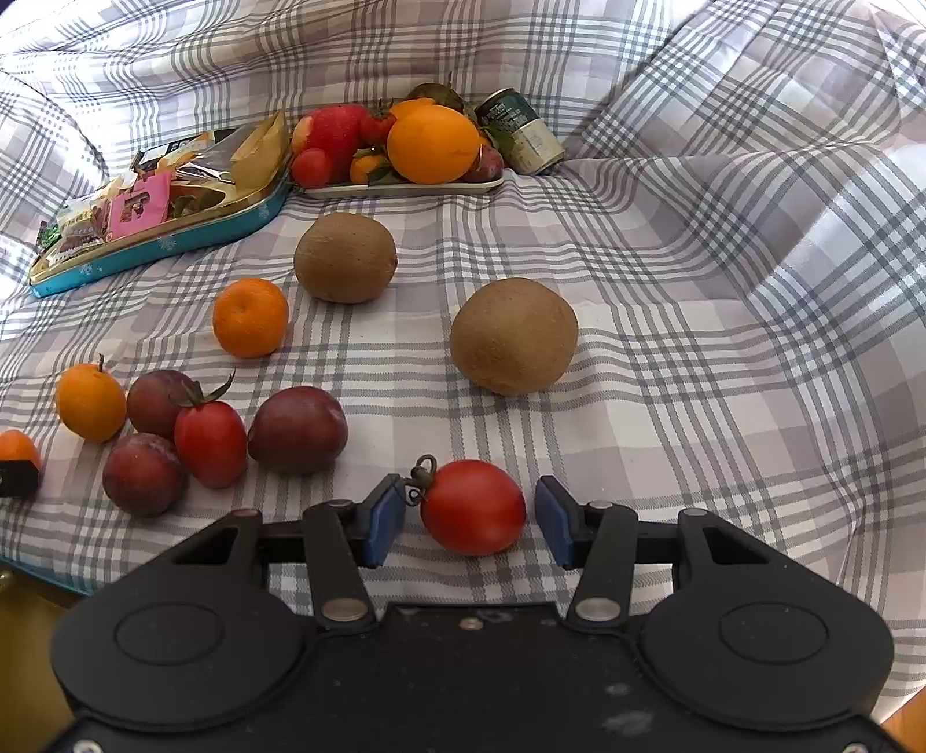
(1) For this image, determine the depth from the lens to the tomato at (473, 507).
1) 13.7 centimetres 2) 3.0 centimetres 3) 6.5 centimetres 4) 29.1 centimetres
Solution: 1
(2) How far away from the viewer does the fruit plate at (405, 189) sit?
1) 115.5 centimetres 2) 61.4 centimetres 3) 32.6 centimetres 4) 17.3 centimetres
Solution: 3
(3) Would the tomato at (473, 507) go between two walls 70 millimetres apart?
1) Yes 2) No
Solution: 1
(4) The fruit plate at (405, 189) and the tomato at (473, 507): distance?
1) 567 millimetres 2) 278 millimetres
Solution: 2
